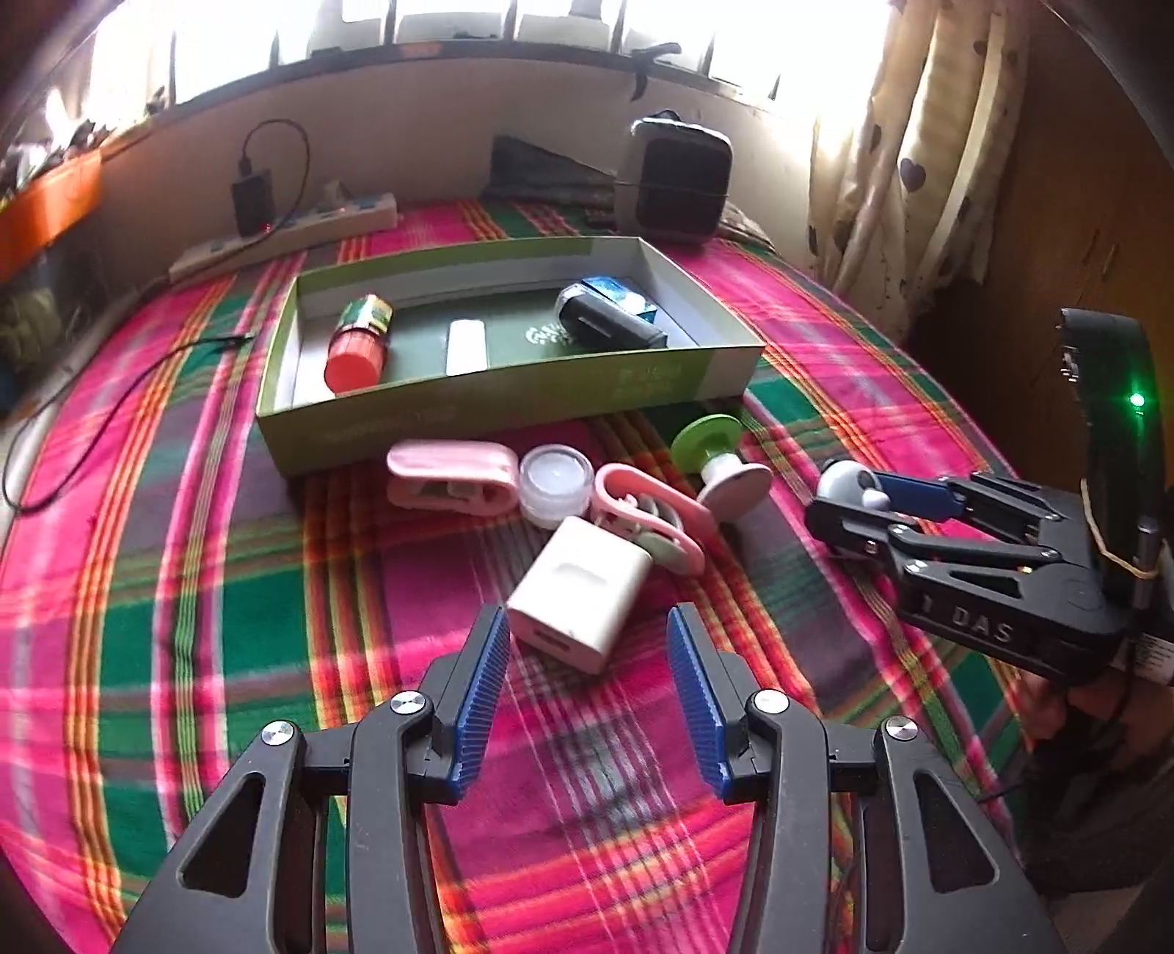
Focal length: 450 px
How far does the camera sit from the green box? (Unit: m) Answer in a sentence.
Along the camera's viewing axis, the green box is 0.177m out.
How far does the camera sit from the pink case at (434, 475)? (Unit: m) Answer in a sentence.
Along the camera's viewing axis, the pink case at (434, 475) is 0.146m out.
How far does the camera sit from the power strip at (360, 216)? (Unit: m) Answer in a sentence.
Along the camera's viewing axis, the power strip at (360, 216) is 0.336m out.
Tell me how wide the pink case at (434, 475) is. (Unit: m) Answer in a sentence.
Side to side, the width of the pink case at (434, 475) is about 0.026m.
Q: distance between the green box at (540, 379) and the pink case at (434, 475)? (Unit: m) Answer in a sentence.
The Euclidean distance from the green box at (540, 379) to the pink case at (434, 475) measures 0.060m.
